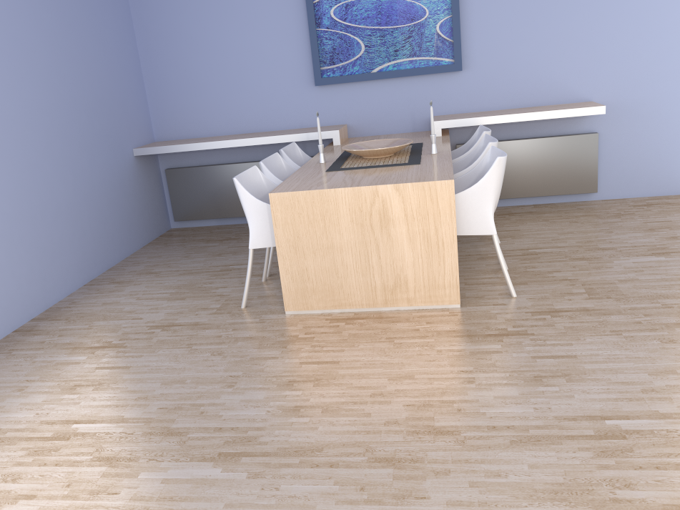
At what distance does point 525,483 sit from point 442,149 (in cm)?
274

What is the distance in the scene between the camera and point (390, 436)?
93.7 inches

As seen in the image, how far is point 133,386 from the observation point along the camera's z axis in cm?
300

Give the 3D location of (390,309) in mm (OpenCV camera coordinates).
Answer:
(286, 307, 3579)

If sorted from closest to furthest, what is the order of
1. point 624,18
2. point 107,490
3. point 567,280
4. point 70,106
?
point 107,490
point 567,280
point 70,106
point 624,18

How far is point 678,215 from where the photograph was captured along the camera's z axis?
480 cm

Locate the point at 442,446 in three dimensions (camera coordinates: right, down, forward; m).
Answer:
(0.37, 0.69, 2.29)

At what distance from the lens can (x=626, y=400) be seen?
245 cm

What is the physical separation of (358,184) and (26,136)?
7.44 feet

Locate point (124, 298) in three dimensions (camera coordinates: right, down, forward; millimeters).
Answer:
(-1458, 294, 4268)

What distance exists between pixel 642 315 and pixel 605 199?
2566 millimetres

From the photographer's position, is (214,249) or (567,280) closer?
(567,280)

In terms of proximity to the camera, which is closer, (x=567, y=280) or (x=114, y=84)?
(x=567, y=280)

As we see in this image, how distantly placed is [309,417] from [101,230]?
3.05 metres

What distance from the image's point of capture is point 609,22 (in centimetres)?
508

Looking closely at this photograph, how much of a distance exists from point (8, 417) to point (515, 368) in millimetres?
2271

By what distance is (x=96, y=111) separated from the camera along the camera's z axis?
4974mm

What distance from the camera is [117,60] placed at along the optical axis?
17.5 feet

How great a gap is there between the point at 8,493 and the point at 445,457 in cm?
157

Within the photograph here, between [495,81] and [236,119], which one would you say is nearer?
[495,81]

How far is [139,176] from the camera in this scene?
559 cm

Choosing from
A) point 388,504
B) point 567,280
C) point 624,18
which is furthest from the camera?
point 624,18

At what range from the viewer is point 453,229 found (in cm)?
339
